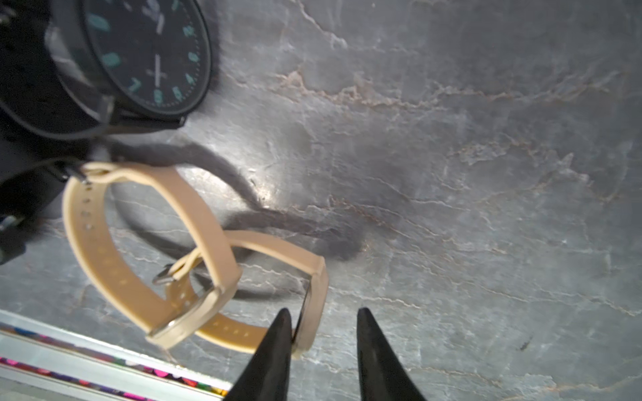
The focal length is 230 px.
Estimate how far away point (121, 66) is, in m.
0.059
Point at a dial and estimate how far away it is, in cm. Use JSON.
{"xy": [148, 36], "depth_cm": 6.3}
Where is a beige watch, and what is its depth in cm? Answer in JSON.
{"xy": [99, 259], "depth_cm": 9.6}
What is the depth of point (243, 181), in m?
0.104
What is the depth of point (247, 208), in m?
0.108
